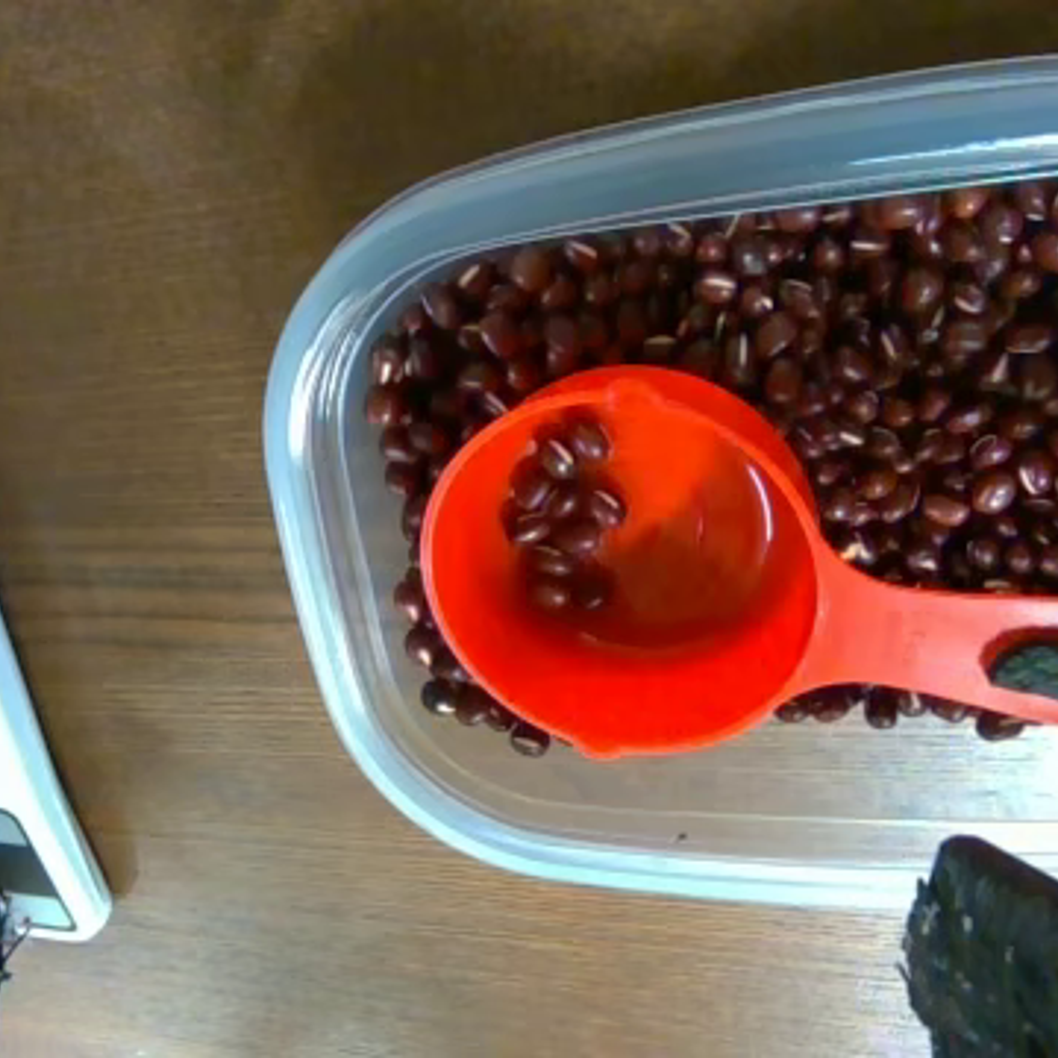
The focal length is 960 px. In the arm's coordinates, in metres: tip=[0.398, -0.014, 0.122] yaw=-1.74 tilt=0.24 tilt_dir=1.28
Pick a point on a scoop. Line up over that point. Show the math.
Scoop: at (745, 621)
Where the gripper would land: (575, 566)
Gap right in the image ≈ 0.028 m
Gap up in the image ≈ -0.003 m
Image right, in the arm's axes = (cos(yaw), sin(yaw)) = (cos(-1.74), sin(-1.74)) = (-0.168, -0.986)
Image up, in the arm's axes = (-sin(yaw), cos(yaw)) = (0.986, -0.168)
Move = gap right · image right + gap up · image up = 0.028 · (-0.168, -0.986) + (-0.003) · (0.986, -0.168) = (-0.008, -0.027) m
Target = tip + move = (0.398, -0.014) + (-0.008, -0.027) = (0.390, -0.041) m
Distance to move = √((-0.008)² + (-0.027)²) = 0.028 m
Lined up before moving (within 0.02 m)? 0.028 ≥ 0.02, so no
